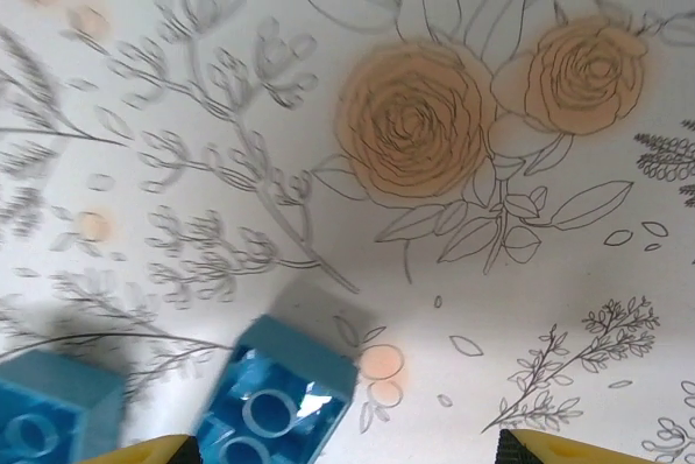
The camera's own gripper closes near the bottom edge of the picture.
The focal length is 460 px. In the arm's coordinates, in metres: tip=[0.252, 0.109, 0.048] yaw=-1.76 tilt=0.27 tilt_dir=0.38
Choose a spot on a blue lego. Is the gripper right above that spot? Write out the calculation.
Blue lego: at (282, 396)
Spot straight below the gripper: (364, 387)
Gap right in the image ≈ -0.020 m
Gap up in the image ≈ 0.002 m
Image right, in the arm's axes = (cos(yaw), sin(yaw)) = (cos(-1.76), sin(-1.76)) = (-0.188, -0.982)
Image up, in the arm's axes = (-sin(yaw), cos(yaw)) = (0.982, -0.188)
Move = gap right × image right + gap up × image up = -0.020 × (-0.188, -0.982) + 0.002 × (0.982, -0.188) = (0.006, 0.019) m
Target = tip + move = (0.252, 0.109) + (0.006, 0.019) = (0.258, 0.128) m
Distance to move = √(0.006² + 0.019²) = 0.01992 m
Lined up (within 0.02 m)? 0.01992 < 0.02, so yes
